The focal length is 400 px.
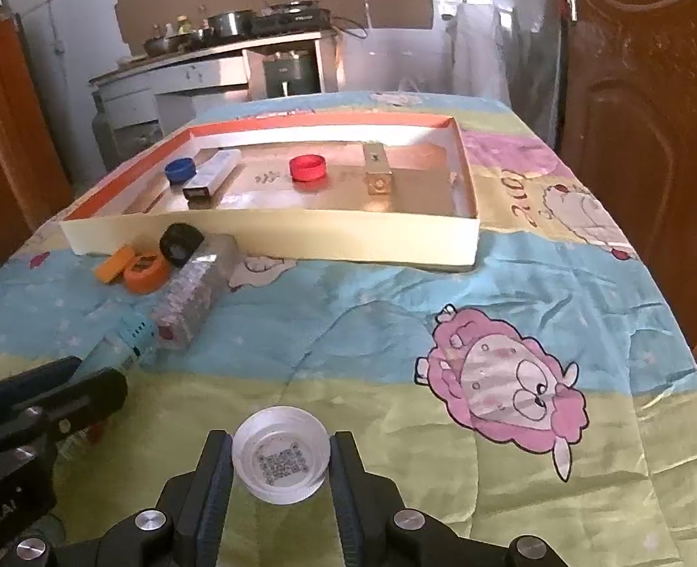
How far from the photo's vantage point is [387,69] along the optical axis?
6.397ft

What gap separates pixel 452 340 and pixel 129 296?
18.9 cm

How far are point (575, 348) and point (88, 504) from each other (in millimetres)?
228

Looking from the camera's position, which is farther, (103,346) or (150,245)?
(150,245)

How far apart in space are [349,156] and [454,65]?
131.5 cm

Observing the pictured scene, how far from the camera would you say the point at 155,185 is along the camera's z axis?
360 millimetres

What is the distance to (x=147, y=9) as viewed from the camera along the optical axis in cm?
179.4

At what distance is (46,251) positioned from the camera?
28.7 centimetres

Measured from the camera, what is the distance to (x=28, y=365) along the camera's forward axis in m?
0.178

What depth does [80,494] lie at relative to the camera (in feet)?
0.393

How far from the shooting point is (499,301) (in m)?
0.203

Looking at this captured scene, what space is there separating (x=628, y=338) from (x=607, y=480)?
0.090 meters

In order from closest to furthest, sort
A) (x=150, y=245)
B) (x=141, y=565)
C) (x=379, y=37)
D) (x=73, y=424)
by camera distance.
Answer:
(x=141, y=565)
(x=73, y=424)
(x=150, y=245)
(x=379, y=37)

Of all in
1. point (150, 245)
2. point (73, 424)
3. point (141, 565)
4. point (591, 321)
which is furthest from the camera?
point (150, 245)

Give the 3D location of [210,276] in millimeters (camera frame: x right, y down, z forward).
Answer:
(-74, -5, 211)

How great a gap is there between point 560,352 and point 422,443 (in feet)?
0.285

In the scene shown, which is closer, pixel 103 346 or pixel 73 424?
pixel 73 424

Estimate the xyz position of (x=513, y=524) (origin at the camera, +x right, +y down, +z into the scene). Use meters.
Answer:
(0.060, 0.078, 0.112)

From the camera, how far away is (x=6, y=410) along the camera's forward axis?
4.38 inches

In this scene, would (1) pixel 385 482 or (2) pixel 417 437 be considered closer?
(1) pixel 385 482

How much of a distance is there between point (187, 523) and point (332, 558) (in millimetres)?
63

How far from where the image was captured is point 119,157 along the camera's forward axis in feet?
6.422

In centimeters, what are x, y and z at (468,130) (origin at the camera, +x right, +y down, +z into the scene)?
(15.1, -18.9, 46.0)
